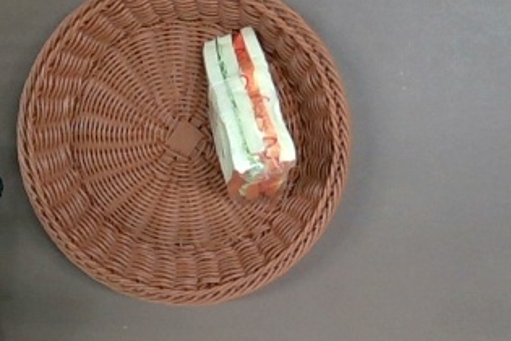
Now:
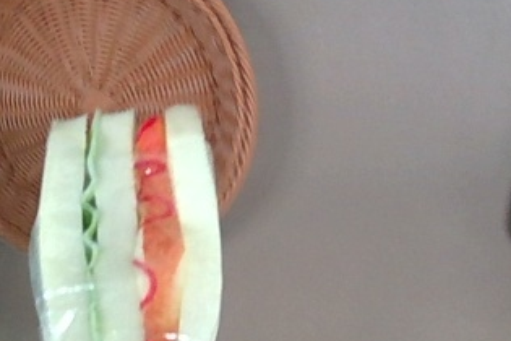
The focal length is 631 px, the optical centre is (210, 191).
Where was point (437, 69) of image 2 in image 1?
out of view
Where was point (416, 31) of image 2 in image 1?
[493, 77]
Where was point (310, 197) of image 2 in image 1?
[387, 235]
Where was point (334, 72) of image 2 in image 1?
[415, 113]
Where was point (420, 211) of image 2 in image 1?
[494, 251]
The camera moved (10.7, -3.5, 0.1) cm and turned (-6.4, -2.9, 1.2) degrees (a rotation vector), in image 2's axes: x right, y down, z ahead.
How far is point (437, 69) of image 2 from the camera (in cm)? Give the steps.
In image 1: out of view, so can't triangulate
Estimated depth ≈ 55.2 cm
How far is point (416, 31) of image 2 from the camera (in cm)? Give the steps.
In image 1: (493, 77)
Lens distortion: small
Without the rotation = (493, 77) rotated by (6.4, 2.9, -1.2) degrees = (538, -8)
Disparity in x = 538 - 416 = 122 px
Pixels from centre = 538 - 210 = 328 px
Depth = (focal length * move right - pixels from centre * move ahead) / disparity = (631 * 10.7 - 328 * 0.1) / 122 = (6751.7 - 32.8) / 122 = 6718.9 / 122 = 55.1 cm
